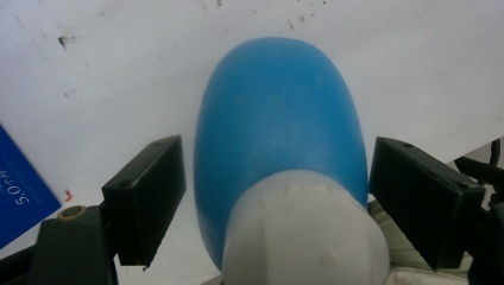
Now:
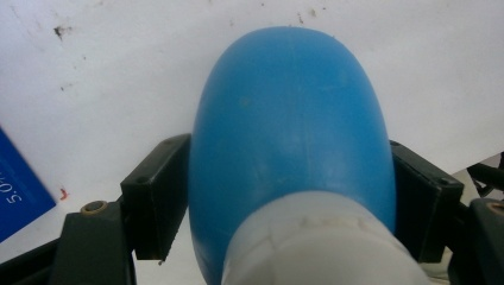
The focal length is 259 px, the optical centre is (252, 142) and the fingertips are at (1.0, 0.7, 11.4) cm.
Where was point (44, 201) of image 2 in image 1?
[50, 202]
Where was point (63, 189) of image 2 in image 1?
[68, 191]
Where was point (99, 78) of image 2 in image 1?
[101, 84]
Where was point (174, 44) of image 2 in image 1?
[172, 51]
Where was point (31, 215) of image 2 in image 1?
[38, 216]
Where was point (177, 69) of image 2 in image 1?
[176, 74]
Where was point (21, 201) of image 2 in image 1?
[29, 202]
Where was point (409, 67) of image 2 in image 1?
[394, 67]
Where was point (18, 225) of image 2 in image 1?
[26, 225]
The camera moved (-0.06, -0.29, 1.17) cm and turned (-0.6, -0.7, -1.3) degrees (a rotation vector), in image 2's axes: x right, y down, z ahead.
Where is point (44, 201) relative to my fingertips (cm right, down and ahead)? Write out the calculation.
Same point in image 1: (50, 202)
Lens distortion: small
Corrected for the turn = (50, 202) rotated by (0.6, 0.7, 1.3) degrees = (54, 194)
Shift in x = 54 - 44 = 10 px
Pixels from centre = 54 - 252 = -198 px
Depth = (focal length × move right - pixels from centre × move ahead) / shift = (259 × (-0.06) - (-198) × 1.17) / 10 = (-15.54 - (-231.66)) / 10 = 216.12 / 10 = 21.6 cm
Right of the camera ≈ -17.5 cm
Down from the camera ≈ 4.9 cm
Offset = (right, down, depth) - fingertips = (-17.5, 4.9, 21.6) - (1.0, 0.7, 11.4) = (-18.5, 4.2, 10.2) cm
If I closed now, would that point be between the fingertips? no
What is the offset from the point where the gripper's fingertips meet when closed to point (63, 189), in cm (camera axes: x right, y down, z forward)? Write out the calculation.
Same point in image 1: (68, 191)
Lens distortion: small
Corrected for the turn = (68, 191) rotated by (0.6, 0.7, 1.3) degrees = (72, 184)
Shift in x = 72 - 63 = 9 px, too small to triangulate
Depth ≈ 22.6 cm
Right of the camera ≈ -16.7 cm
Down from the camera ≈ 4.1 cm
Offset = (right, down, depth) - fingertips = (-16.7, 4.1, 22.6) - (1.0, 0.7, 11.4) = (-17.7, 3.4, 11.2) cm
If I closed now, would that point be between the fingertips? no
